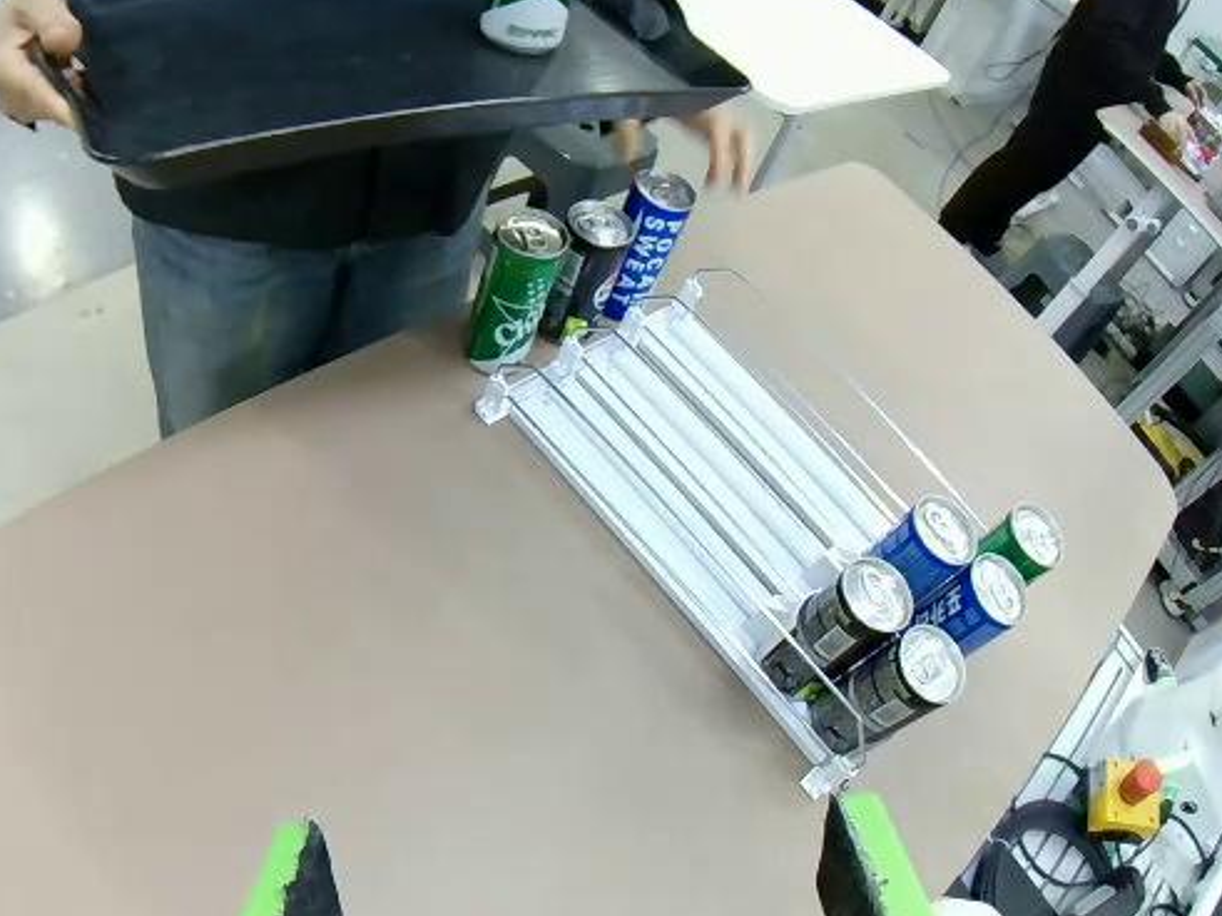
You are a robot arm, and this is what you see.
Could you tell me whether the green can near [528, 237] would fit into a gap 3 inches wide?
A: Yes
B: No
A
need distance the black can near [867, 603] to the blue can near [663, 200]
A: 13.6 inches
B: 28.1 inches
A
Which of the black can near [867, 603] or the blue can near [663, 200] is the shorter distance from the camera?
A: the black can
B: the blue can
A
